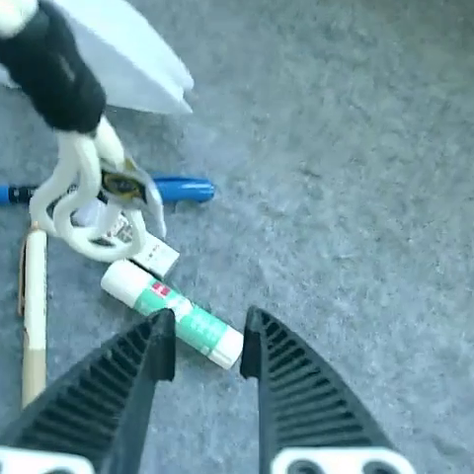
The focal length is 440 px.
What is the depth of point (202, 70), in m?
0.297
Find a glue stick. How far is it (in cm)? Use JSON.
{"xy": [126, 280], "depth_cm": 23.7}
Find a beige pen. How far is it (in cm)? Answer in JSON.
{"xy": [32, 303], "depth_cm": 23.6}
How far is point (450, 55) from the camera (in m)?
0.313
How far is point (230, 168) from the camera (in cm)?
27.6
